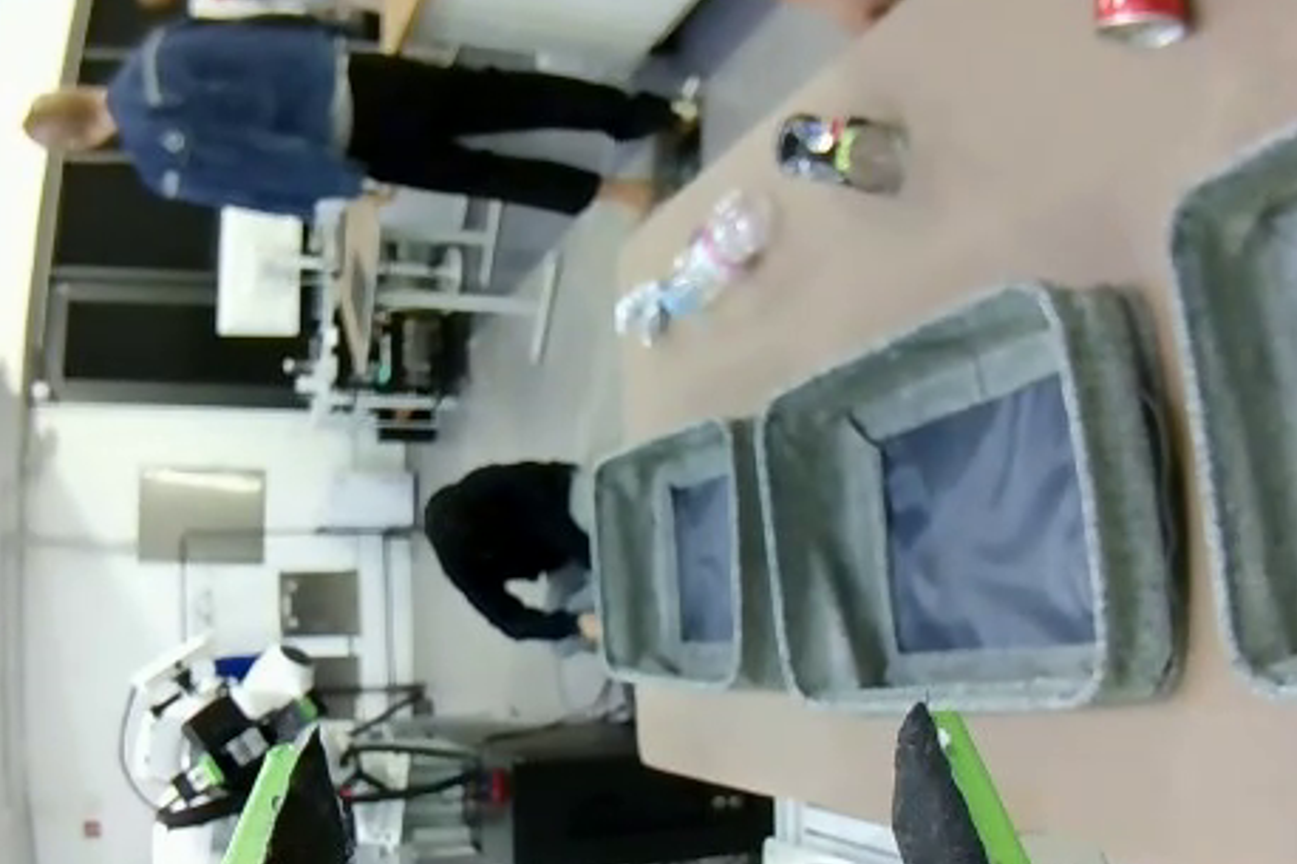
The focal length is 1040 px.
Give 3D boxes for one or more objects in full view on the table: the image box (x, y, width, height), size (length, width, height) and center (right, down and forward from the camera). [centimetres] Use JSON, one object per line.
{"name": "gray fabric storage bin", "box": [759, 286, 422, 425], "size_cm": [29.1, 22.6, 8.0], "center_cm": [19.1, 5.1, 61.7]}

